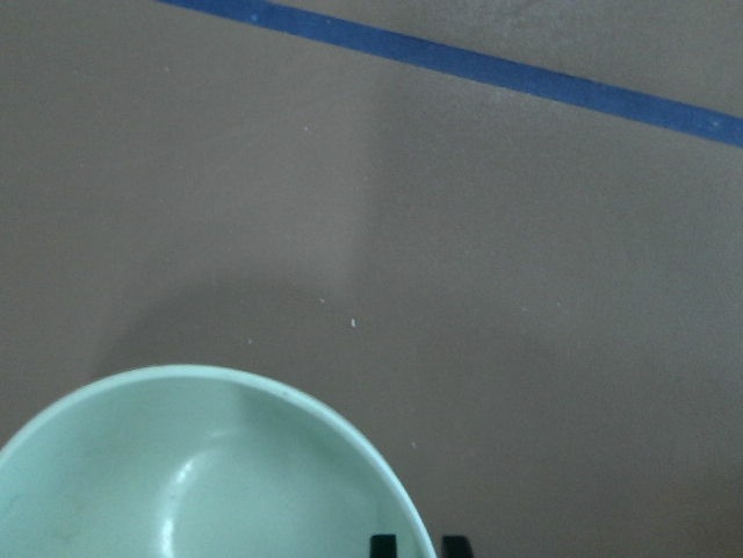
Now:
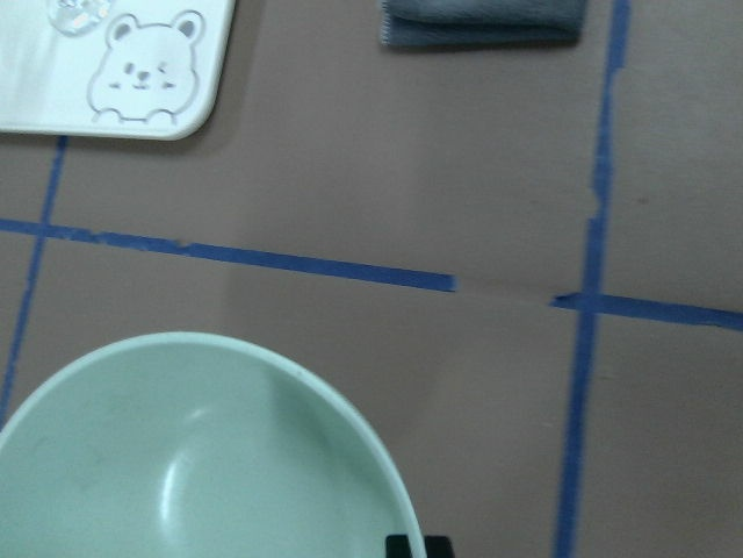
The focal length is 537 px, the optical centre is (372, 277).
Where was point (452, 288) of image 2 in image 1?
out of view
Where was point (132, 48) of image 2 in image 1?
out of view
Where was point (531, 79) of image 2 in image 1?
out of view
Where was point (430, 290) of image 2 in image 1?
out of view
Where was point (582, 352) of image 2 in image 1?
out of view
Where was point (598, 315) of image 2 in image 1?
out of view
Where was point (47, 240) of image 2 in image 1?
out of view
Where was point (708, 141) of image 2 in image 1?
out of view
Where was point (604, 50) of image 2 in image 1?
out of view
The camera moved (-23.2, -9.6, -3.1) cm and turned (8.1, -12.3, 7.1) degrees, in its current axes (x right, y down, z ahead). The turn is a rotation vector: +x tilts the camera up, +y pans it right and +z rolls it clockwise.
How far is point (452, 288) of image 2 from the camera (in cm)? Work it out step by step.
Same point in image 1: out of view, so can't triangulate
Depth ≈ 30.9 cm
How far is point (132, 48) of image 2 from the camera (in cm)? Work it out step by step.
Same point in image 1: out of view, so can't triangulate
Depth ≈ 41.4 cm
